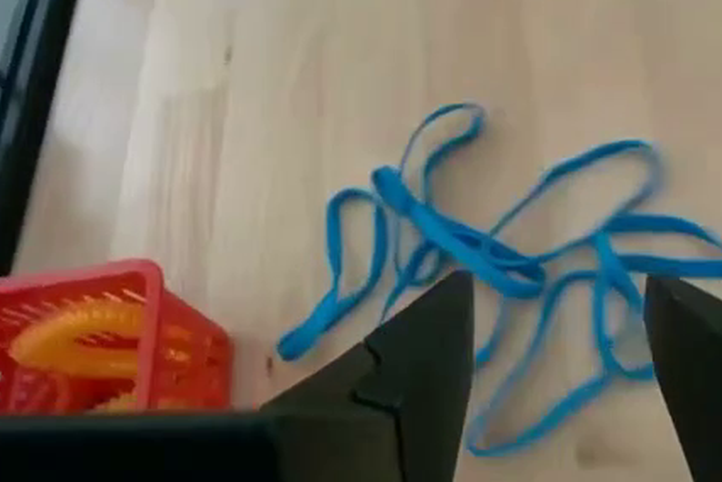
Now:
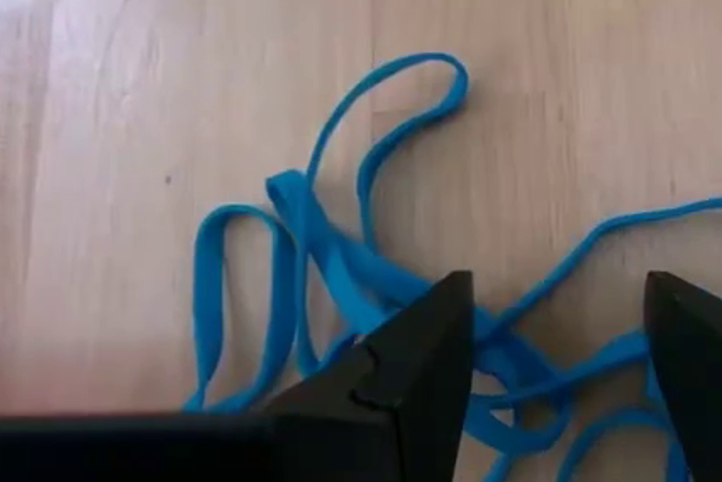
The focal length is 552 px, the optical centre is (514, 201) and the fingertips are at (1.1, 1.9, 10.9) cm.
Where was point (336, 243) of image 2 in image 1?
[413, 204]
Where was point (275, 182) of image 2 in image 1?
[377, 172]
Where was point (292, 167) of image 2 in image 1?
[387, 164]
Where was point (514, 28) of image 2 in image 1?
[505, 93]
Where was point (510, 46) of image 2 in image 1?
[503, 104]
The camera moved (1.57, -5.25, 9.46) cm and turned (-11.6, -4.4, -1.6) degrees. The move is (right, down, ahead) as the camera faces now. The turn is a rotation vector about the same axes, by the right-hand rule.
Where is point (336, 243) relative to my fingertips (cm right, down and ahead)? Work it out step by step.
In image 1: (413, 204)
Lens distortion: small
With the camera's turn undone = (413, 204) rotated by (11.6, 4.4, 1.6) degrees = (456, 89)
Disparity in y = 89 - 243 = -154 px
Pixels from centre = 89 - 201 = -112 px
Depth = (focal length * move down - pixels from centre * move ahead) / disparity = (552 * (-5.25) - (-112) * 9.46) / (-154) = (-2898 - (-1059.52)) / (-154) = -1838.48 / (-154) = 11.9 cm
Right of the camera = (x - centre x) * depth / focal length = (336 - 514) * 11.9 / 552 = -3.8 cm
Down from the camera = (y - centre y) * depth / focal length = (243 - 201) * 11.9 / 552 = 0.9 cm
From the fingertips = (right, down, depth) - fingertips = (-3.8, 0.9, 11.9) - (1.1, 1.9, 10.9) = (-4.9, -1.0, 1.0) cm
Would closing now pinch that exact spot? maybe
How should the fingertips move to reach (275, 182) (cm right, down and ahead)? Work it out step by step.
In image 1: (377, 172)
Lens distortion: small
With the camera's turn undone = (377, 172) rotated by (11.6, 4.4, 1.6) degrees = (420, 55)
Disparity in x = 420 - 275 = 145 px
Pixels from centre = 420 - 514 = -94 px
Depth = (focal length * move right - pixels from centre * move ahead) / disparity = (552 * 1.57 - (-94) * 9.46) / 145 = (866.64 - (-889.24)) / 145 = 1755.88 / 145 = 12.1 cm
Right of the camera = (x - centre x) * depth / focal length = (275 - 514) * 12.1 / 552 = -5.2 cm
Down from the camera = (y - centre y) * depth / focal length = (182 - 201) * 12.1 / 552 = -0.4 cm
From the fingertips = (right, down, depth) - fingertips = (-5.2, -0.4, 12.1) - (1.1, 1.9, 10.9) = (-6.3, -2.3, 1.2) cm
Would closing now pinch that exact spot? no
